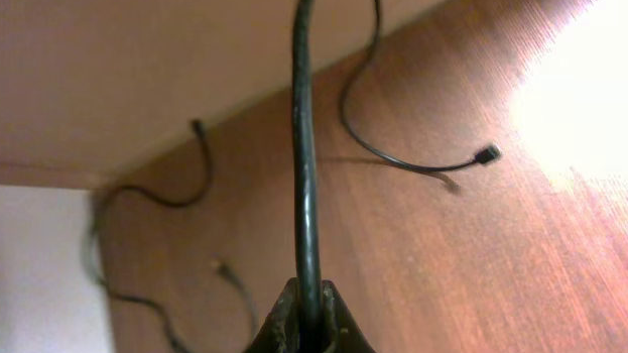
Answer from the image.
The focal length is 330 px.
The surface at (12, 56) lies at roughly 11.2 in from the camera.
As far as I can tell, the surface at (612, 112) is 12.6 in from the camera.
As far as I can tell, the surface at (107, 134) is 18.0 in from the camera.
Ranking the surface at (516, 256) and the surface at (66, 140) by depth, the farther comes out as the surface at (66, 140).
From the viewpoint of this photo, the surface at (374, 287) is 14.9 in away.
